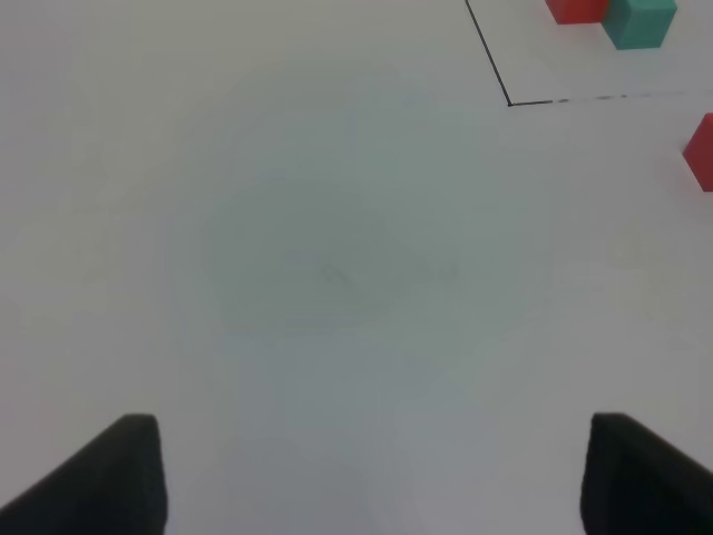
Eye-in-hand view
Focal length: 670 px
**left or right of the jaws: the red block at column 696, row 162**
right

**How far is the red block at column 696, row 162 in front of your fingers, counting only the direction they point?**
~14.3 in

